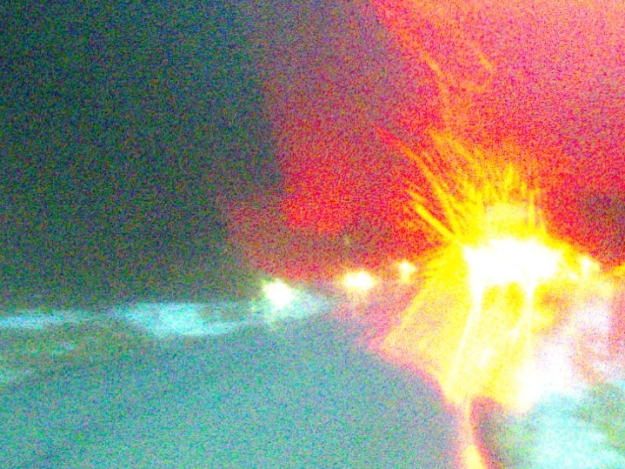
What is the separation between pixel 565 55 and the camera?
80.6 feet

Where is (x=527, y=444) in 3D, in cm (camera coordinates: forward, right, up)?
(2485, 179, -173)

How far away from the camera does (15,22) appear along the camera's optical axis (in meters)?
76.0

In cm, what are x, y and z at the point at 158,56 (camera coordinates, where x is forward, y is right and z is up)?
(7058, -364, 418)

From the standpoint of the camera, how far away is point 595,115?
2558 centimetres

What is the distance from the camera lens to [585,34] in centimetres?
2448

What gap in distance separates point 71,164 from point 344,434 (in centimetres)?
5187

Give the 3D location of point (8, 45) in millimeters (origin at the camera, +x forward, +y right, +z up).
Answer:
(76442, -7809, 4822)

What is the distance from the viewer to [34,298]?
57.6 m

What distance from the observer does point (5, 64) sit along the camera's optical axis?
76223mm

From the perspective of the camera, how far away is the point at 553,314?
73708mm

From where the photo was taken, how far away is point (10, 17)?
78102 mm

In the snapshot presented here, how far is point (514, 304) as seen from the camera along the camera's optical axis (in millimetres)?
73889
